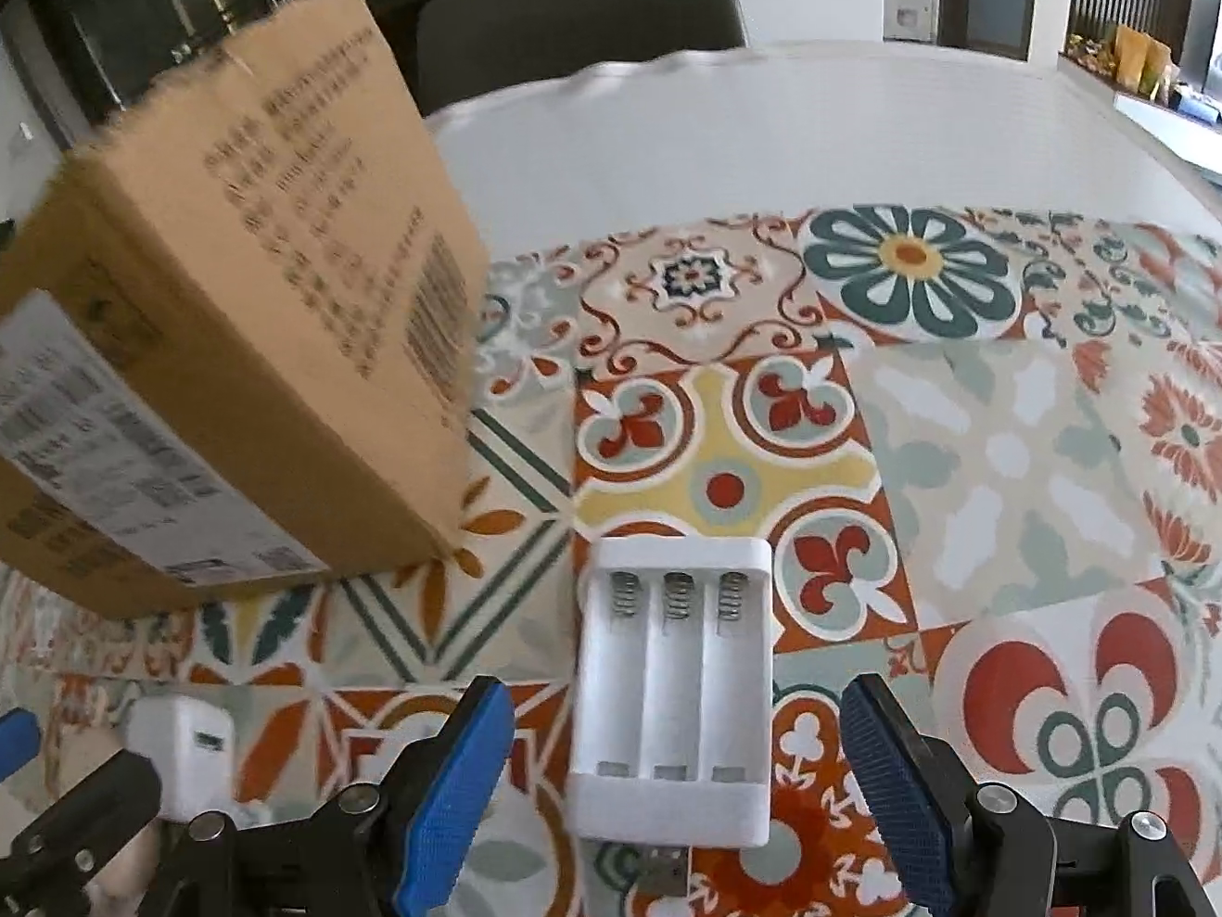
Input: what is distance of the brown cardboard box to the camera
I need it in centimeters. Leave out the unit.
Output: 7.4
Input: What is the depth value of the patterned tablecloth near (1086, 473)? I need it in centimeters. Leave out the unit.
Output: 15.0
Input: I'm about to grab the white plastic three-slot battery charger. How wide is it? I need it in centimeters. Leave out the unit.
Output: 4.8
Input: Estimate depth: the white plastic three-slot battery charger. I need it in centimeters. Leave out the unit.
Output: 14.0
